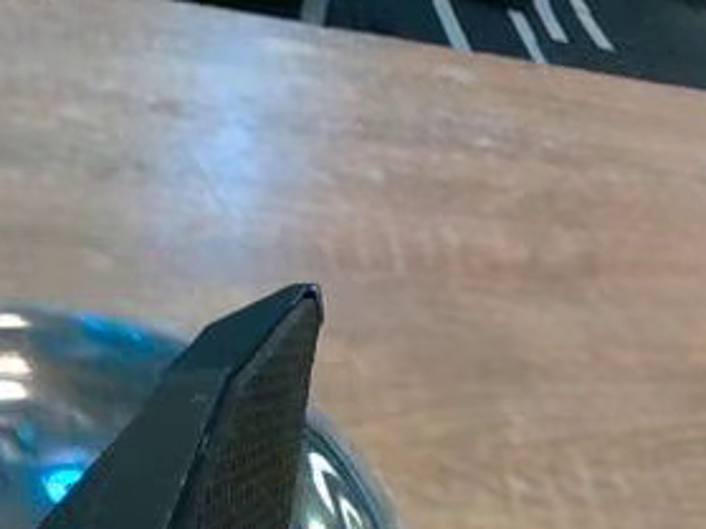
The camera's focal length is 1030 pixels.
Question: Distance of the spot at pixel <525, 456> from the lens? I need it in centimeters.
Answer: approximately 35 cm

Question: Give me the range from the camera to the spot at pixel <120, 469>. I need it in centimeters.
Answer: approximately 8 cm

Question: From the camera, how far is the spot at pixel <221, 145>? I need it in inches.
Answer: approximately 19 in

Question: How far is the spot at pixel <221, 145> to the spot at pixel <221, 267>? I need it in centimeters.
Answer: approximately 9 cm

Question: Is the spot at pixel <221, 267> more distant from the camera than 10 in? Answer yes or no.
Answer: yes

